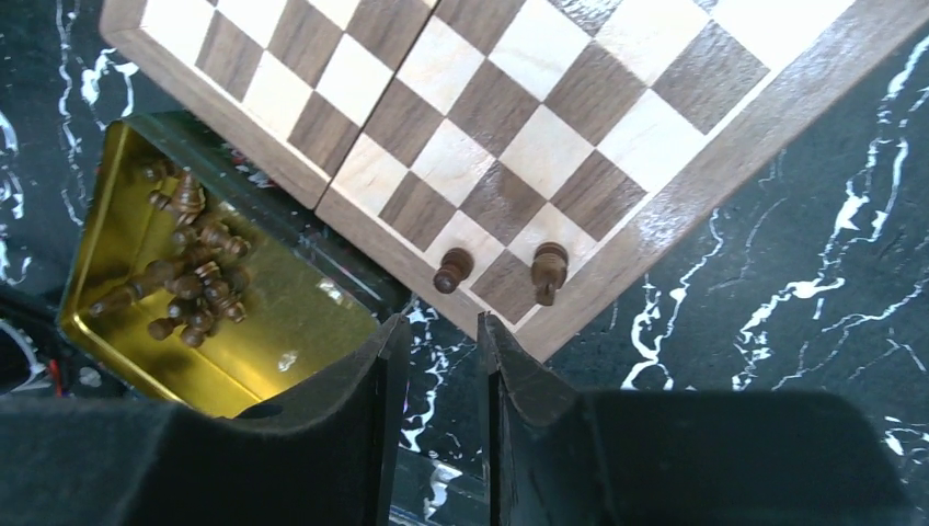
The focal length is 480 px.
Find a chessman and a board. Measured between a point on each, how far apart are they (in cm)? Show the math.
Chessman: pixel (204, 285), depth ≈ 28.6 cm
Board: pixel (572, 119), depth ≈ 19.9 cm
Gap in the image plane ≈ 21.6 cm
Depth gap = 28.6 − 19.9 = 8.7 cm
Total distance = √(gap in the image plane² + depth gap²) = √(21.6² + 8.7²) = 23.3 cm
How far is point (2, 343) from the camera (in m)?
0.371
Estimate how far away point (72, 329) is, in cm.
30.2
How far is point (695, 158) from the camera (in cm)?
19.3
